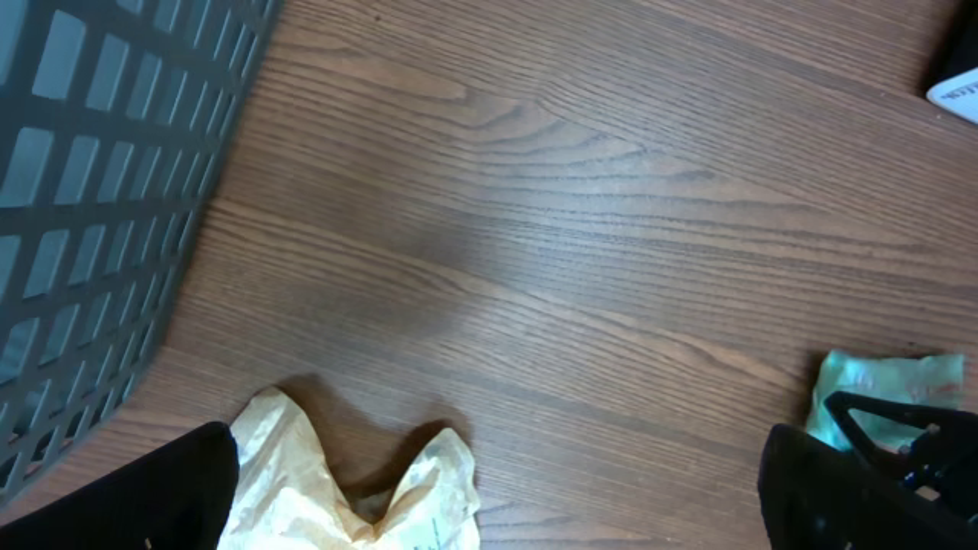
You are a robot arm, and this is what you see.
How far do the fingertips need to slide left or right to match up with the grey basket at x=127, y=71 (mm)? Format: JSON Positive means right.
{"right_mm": -136}
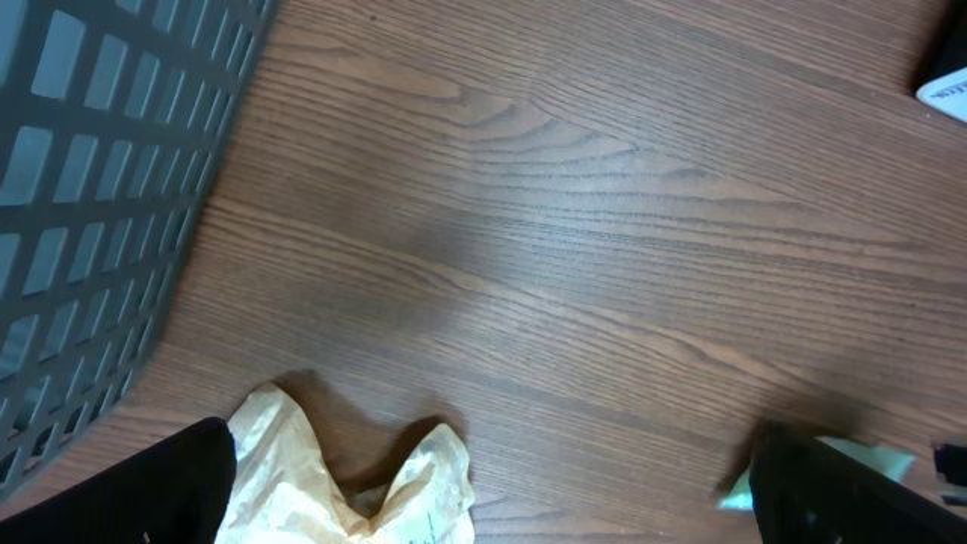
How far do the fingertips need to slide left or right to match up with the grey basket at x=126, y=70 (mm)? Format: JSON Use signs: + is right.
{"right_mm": -136}
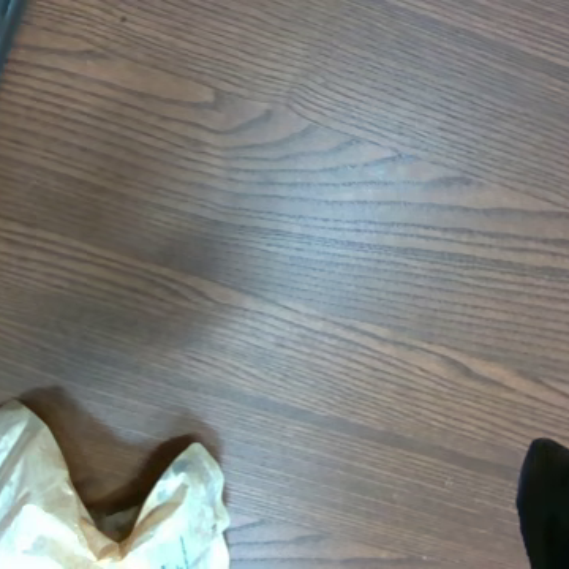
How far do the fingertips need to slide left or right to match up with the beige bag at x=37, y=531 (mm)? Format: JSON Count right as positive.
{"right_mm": -125}
